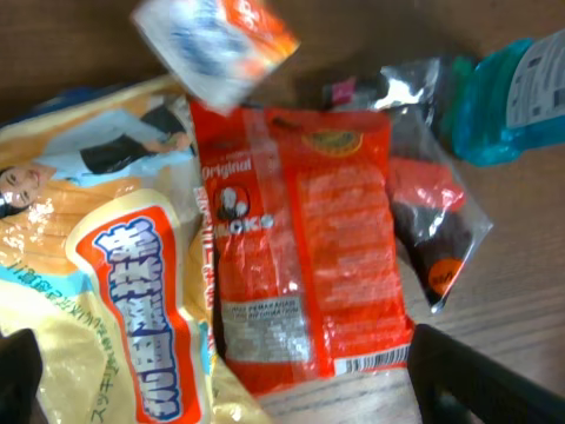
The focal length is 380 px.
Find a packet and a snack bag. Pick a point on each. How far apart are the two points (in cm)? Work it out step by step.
Packet: pixel (57, 204), depth: about 14.3 cm
Snack bag: pixel (318, 324), depth: about 17.7 cm
Gap across the image: about 11.9 cm
Depth gap = 17.7 - 14.3 = 3.4 cm
Total distance = sqrt(gap across the image^2 + depth gap^2) = sqrt(11.9^2 + 3.4^2) = 12.4 cm
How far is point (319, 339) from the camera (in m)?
0.178
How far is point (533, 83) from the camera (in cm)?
20.4
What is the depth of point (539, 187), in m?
0.274
